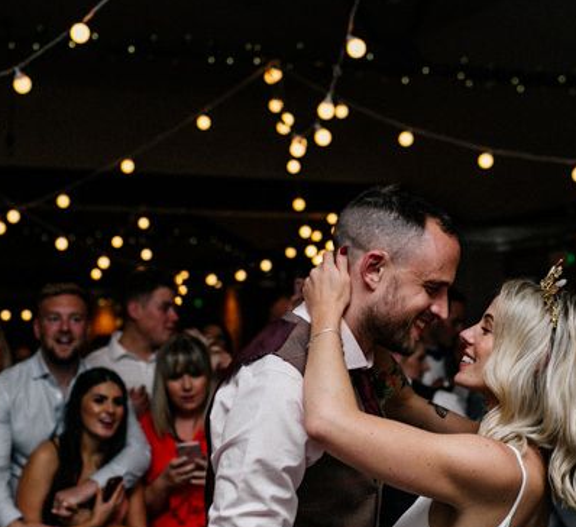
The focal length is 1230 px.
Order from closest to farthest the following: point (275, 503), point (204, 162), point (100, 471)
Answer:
point (275, 503) < point (100, 471) < point (204, 162)

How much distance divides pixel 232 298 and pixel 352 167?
4.69m

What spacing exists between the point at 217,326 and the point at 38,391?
224cm

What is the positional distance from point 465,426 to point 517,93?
21.6 ft

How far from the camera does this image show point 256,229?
424 inches

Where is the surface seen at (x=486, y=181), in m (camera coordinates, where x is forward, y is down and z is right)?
(9.90, -0.65, 1.58)

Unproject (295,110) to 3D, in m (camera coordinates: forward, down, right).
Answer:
(9.07, -1.11, 0.06)

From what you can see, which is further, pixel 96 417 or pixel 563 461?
pixel 96 417

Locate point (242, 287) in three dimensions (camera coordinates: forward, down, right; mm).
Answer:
(13680, 265, -506)

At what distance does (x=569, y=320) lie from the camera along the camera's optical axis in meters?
1.99

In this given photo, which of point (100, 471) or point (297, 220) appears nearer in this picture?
point (100, 471)

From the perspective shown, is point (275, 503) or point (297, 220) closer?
point (275, 503)

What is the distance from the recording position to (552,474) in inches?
75.3

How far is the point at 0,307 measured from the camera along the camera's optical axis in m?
15.5

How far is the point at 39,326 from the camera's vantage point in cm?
419

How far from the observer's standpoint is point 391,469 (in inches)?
68.3

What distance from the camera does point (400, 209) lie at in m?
1.93

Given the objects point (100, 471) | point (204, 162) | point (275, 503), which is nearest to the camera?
point (275, 503)

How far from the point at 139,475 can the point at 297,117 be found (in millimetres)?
5772

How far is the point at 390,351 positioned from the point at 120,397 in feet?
5.86

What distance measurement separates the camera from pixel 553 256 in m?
9.61

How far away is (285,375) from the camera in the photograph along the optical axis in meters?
1.86

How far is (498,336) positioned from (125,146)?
7136 mm
